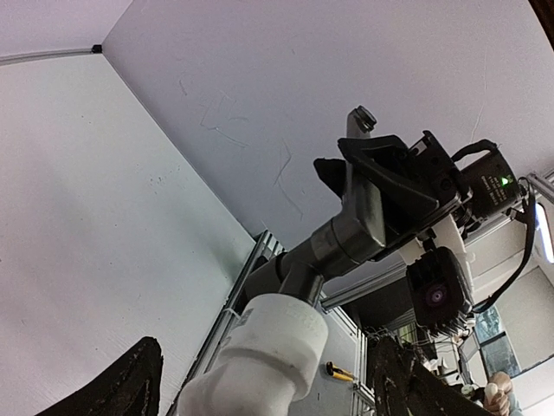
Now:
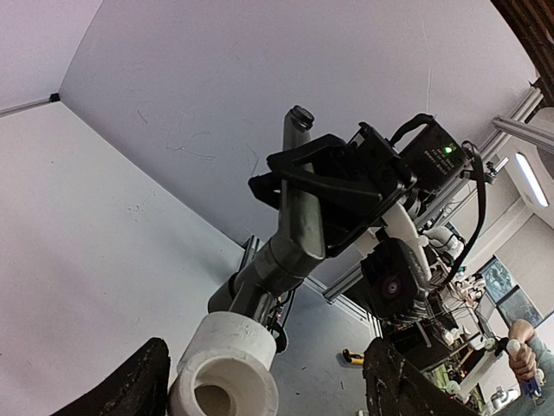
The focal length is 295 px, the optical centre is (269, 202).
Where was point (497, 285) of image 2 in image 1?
[484, 325]
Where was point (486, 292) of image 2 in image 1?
[473, 332]
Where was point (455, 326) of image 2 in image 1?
[435, 357]
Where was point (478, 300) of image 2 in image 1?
[464, 338]
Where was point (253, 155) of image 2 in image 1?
[286, 151]
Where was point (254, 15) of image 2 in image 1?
[320, 12]
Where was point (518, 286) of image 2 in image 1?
[504, 332]
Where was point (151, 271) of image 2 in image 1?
[161, 248]
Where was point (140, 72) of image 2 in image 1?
[190, 42]
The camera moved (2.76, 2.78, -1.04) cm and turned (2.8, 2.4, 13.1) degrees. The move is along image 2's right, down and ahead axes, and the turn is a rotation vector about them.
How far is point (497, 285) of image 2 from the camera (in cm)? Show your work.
In image 1: (484, 325)
Lens distortion: too large to triangulate
Depth ~ 401.5 cm
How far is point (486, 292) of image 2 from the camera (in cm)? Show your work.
In image 1: (473, 332)
Lens distortion: too large to triangulate
Depth ~ 219.6 cm
